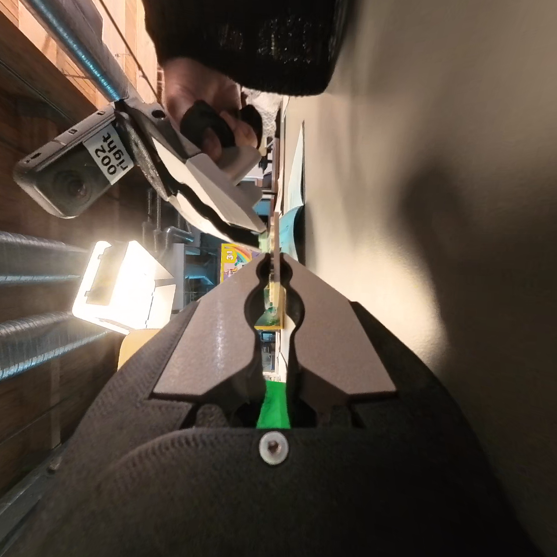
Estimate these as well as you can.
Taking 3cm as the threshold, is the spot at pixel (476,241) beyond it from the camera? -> yes
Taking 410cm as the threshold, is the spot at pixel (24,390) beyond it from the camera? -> no
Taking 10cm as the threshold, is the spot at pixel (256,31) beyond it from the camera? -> yes
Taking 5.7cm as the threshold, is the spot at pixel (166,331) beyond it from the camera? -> yes
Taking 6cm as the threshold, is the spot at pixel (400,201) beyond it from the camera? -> yes
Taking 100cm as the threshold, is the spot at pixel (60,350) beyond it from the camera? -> yes
